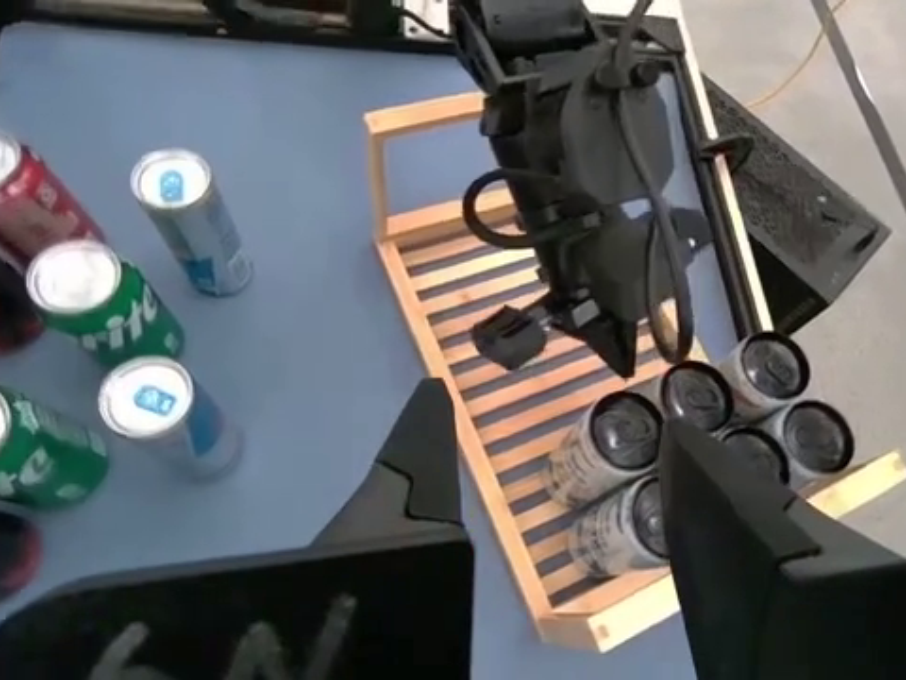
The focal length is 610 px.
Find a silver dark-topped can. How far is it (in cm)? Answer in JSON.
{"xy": [603, 456], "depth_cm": 39.3}
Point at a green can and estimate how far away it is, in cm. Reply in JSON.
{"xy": [95, 299], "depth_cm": 39.8}
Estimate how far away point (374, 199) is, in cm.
52.2
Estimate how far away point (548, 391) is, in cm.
56.9
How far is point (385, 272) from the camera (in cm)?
58.5
